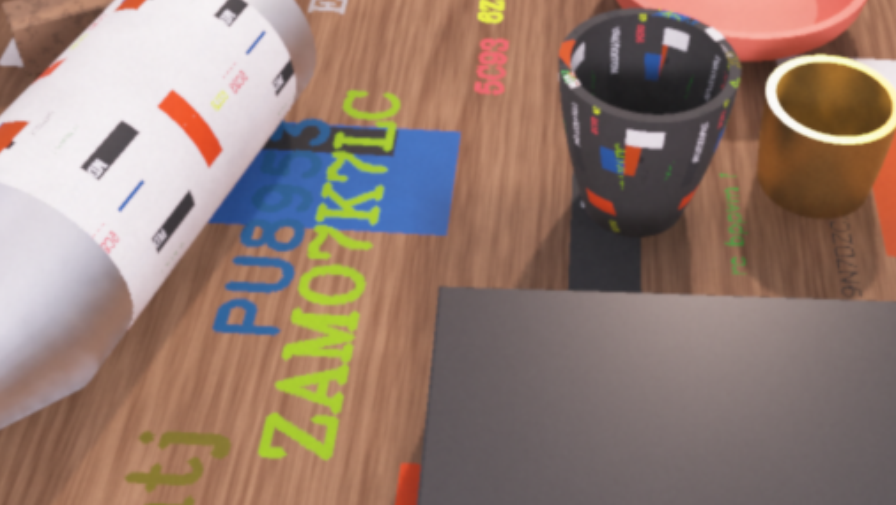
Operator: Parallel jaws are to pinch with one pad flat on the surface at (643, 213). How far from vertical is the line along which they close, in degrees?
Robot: 76 deg
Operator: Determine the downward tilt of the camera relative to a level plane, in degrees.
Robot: 47 deg
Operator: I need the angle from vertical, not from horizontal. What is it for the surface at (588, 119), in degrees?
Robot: 4 deg
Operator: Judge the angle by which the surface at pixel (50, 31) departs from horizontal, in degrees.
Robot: 89 deg
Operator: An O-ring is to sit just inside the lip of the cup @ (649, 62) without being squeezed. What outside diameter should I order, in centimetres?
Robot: 4.6 cm
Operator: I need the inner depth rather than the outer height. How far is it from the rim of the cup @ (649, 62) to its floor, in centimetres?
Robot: 5.4 cm
